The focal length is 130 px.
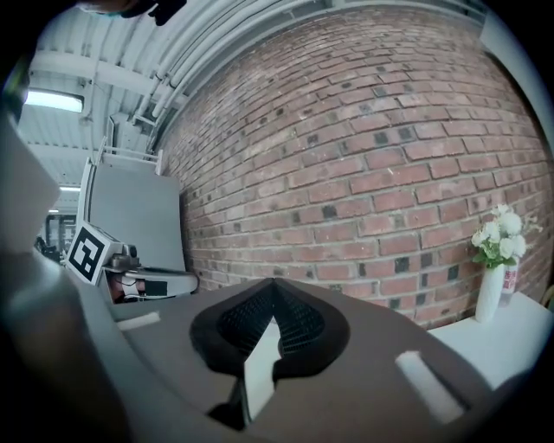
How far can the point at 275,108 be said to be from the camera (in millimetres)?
447

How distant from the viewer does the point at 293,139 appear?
41.0 cm

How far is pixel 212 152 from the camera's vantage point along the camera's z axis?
2.104 ft

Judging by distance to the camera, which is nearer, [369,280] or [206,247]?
[369,280]

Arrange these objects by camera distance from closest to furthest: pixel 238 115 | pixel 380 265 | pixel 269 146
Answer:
pixel 380 265 → pixel 269 146 → pixel 238 115

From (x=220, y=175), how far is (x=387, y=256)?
0.726 meters

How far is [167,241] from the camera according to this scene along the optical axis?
61.1cm

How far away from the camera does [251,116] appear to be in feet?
1.664

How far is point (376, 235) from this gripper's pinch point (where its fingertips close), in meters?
0.334

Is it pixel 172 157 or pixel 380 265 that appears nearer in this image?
pixel 380 265

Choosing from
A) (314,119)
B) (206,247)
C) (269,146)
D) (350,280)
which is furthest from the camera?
(206,247)

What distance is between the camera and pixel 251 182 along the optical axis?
0.499m

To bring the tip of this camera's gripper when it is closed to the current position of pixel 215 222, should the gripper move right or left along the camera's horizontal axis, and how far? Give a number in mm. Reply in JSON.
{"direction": "left", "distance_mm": 298}

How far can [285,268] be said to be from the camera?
1.407 ft

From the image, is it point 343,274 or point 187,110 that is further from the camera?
point 187,110

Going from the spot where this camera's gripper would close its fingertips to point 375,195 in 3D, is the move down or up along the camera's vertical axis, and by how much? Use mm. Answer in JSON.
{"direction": "up", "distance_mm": 114}

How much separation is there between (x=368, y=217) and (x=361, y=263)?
12.8 cm

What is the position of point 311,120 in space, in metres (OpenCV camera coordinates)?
(0.118, -0.332, 0.378)

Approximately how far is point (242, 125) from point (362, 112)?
0.498 metres

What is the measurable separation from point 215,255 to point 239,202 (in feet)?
1.035

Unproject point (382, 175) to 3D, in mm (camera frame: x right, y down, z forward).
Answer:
(284, -116, 288)

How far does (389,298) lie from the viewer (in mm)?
269

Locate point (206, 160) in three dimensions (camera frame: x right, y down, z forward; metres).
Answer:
(-0.405, -0.333, 0.669)

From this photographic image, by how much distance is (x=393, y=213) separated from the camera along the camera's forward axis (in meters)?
0.276

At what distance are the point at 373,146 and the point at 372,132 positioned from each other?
4.7cm

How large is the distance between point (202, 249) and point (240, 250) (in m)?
0.318

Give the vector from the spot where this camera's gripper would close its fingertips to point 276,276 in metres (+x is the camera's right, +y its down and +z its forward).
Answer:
(0.007, 0.156, 0.339)
